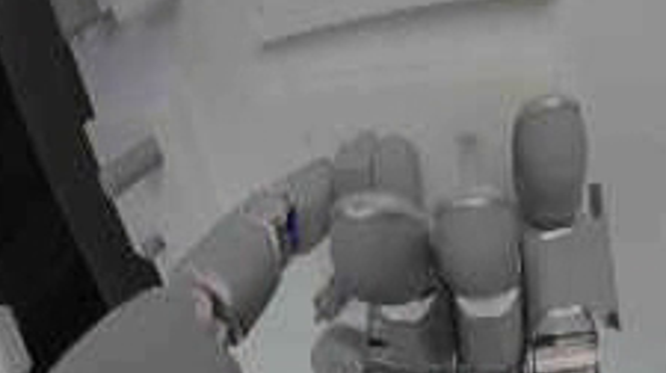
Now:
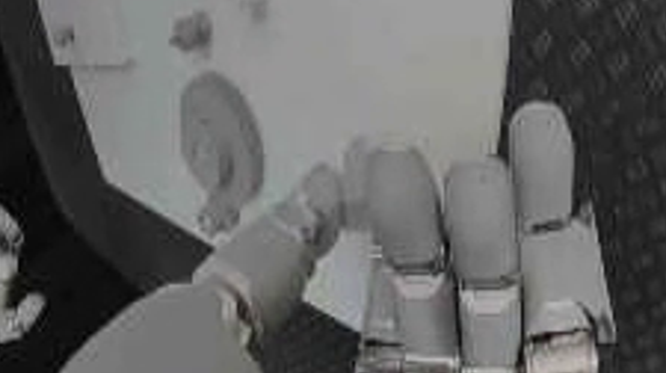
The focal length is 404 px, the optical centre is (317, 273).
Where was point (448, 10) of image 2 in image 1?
[634, 337]
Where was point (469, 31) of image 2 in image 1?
[650, 354]
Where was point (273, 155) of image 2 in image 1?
out of view
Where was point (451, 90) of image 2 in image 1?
out of view
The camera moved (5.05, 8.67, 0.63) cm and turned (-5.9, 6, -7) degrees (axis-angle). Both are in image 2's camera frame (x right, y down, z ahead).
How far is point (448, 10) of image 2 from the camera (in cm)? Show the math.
Match in image 1: (634, 337)
Lens distortion: too large to triangulate
Depth ≈ 11.8 cm
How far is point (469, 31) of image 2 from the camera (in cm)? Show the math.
Match in image 1: (650, 354)
Lens distortion: too large to triangulate
Depth ≈ 11.7 cm
